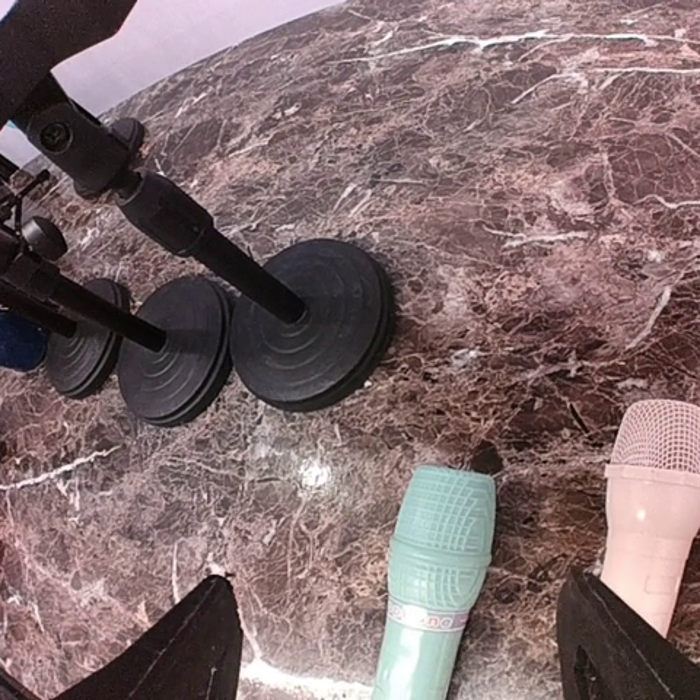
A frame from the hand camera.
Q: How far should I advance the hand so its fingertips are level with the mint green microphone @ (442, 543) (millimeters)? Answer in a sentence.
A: Along where the gripper points, the separation between its tips and the mint green microphone @ (442, 543) is 76 mm.
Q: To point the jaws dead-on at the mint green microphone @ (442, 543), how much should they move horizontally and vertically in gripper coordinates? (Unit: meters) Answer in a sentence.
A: Move the gripper 0.017 m to the right and 0.064 m down.
